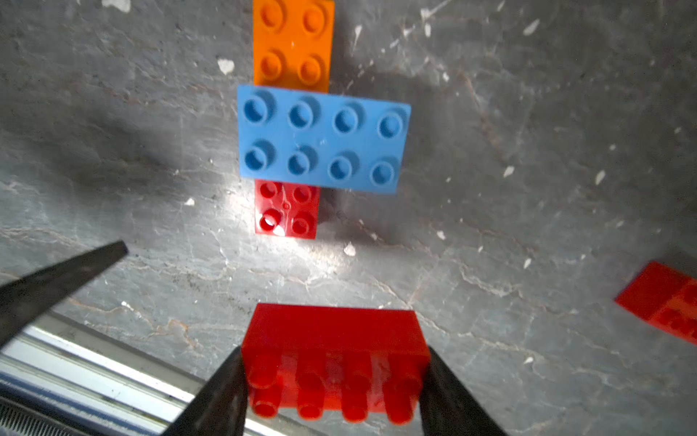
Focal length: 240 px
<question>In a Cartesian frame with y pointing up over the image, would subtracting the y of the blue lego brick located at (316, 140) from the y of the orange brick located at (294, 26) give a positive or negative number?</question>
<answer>positive</answer>
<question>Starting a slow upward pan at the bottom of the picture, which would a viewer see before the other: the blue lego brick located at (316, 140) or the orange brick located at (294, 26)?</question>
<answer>the blue lego brick</answer>
